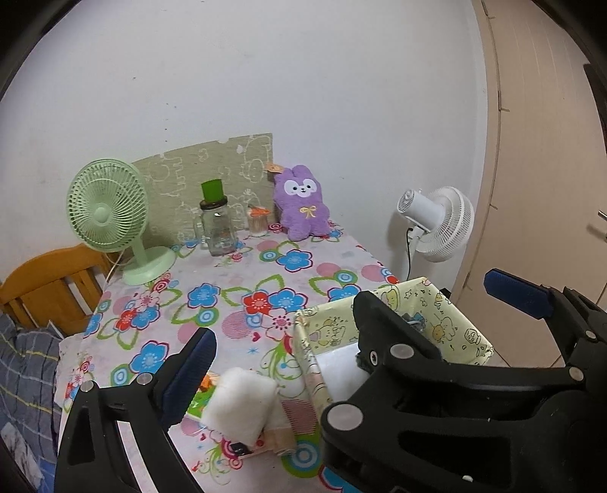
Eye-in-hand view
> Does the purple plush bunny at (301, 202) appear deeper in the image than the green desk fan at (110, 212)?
yes
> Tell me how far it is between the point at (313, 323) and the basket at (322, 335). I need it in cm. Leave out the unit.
2.8
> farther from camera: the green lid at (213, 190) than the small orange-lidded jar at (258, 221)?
no
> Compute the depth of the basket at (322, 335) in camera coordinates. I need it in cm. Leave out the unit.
28.5
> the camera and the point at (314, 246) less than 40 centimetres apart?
no
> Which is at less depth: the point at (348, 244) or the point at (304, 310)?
point at (304, 310)
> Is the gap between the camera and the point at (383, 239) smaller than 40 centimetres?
no
